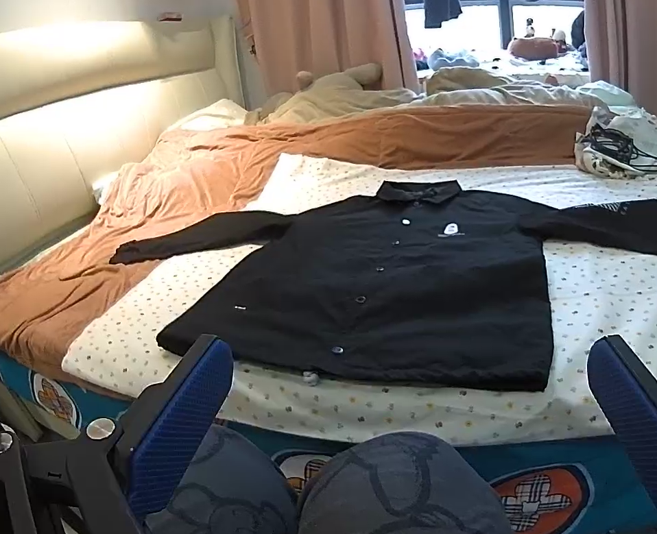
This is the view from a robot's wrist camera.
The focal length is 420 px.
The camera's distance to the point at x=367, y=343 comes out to 48.7 cm.
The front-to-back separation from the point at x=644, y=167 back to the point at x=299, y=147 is 43.8 cm.
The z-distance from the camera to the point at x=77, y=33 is 114.6 cm.
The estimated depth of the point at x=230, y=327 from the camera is 54.7 cm.
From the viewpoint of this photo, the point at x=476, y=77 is 142.8 cm away.
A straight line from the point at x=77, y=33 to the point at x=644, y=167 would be 180.3 cm long.
